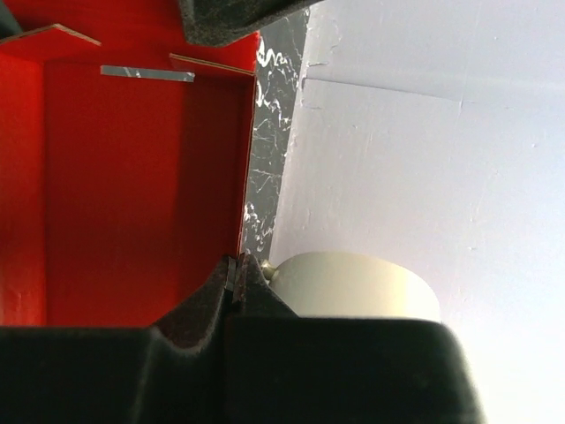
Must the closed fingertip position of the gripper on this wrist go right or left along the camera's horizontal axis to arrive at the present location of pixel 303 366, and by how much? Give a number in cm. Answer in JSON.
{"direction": "right", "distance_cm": 2.0}

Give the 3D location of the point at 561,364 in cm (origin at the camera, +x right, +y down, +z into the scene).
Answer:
(37.7, 20.6, 53.7)

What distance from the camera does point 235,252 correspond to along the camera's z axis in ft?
0.487

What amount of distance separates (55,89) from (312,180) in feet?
1.576

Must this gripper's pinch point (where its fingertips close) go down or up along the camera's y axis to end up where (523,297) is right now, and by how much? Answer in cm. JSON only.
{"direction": "down", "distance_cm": 9.8}

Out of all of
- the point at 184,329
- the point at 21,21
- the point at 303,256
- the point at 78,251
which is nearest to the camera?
the point at 184,329

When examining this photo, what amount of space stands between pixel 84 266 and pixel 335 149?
485mm

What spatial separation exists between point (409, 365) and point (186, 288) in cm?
13.0

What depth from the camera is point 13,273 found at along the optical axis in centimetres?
13.5

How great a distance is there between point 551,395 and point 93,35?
2.211 feet

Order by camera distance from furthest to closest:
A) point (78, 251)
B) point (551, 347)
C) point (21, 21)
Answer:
point (551, 347)
point (78, 251)
point (21, 21)

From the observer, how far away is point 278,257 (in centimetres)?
61.6

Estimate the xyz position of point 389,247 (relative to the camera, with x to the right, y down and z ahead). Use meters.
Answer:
(0.159, 0.053, 0.581)

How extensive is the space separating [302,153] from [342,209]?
4.21 inches

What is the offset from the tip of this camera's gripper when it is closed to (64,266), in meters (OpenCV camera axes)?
(-0.071, 0.003, 0.002)

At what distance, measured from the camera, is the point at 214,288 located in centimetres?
10.2

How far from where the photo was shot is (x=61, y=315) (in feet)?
0.500

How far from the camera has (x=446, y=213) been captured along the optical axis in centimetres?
56.2

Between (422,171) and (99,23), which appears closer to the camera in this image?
(99,23)

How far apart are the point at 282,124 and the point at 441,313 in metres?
0.355

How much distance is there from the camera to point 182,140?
0.470ft

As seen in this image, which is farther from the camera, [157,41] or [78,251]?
[78,251]

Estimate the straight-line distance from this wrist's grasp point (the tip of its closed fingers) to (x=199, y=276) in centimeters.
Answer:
1.7

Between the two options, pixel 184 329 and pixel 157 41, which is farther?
pixel 157 41

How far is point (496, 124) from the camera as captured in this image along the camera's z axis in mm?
544

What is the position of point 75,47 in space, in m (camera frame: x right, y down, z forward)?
(-0.073, -0.058, 0.129)

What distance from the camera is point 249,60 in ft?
0.424
